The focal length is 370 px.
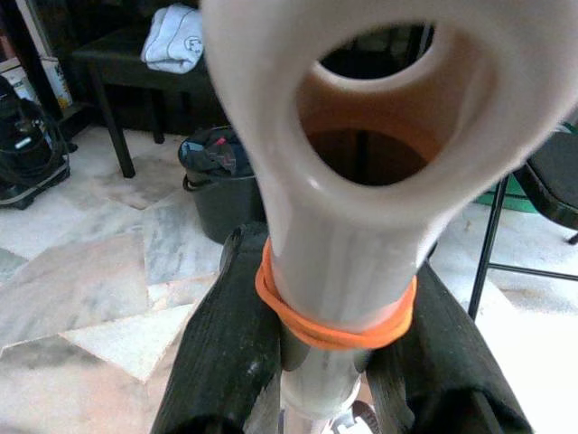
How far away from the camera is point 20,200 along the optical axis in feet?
3.742

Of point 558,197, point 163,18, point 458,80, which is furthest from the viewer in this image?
point 163,18

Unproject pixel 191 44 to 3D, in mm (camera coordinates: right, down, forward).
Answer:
(-270, -463, 970)

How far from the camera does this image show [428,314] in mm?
63

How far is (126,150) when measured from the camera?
1.270 m

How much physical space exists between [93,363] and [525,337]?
102.3 centimetres

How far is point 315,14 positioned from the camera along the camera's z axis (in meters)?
0.046

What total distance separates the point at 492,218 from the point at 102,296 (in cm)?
97.5

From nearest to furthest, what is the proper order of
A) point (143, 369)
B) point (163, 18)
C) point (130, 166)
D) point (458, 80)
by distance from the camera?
1. point (458, 80)
2. point (143, 369)
3. point (163, 18)
4. point (130, 166)

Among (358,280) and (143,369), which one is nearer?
(358,280)

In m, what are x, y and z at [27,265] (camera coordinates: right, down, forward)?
(-0.733, 0.130, 1.008)

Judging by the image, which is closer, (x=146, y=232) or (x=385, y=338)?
(x=385, y=338)

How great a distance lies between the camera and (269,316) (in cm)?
6.3

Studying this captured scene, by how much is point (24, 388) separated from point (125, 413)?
0.231m

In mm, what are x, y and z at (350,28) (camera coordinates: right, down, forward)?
(8, -24, 47)

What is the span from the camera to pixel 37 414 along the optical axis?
2.432ft

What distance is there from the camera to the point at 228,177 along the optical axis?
2.995ft

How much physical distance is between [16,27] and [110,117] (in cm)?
43.2

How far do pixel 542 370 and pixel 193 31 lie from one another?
121.1 centimetres

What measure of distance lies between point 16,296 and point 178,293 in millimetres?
411

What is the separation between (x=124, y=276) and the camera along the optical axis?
99.4 cm

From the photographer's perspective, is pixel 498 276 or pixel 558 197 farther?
pixel 498 276

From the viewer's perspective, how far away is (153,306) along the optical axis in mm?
926
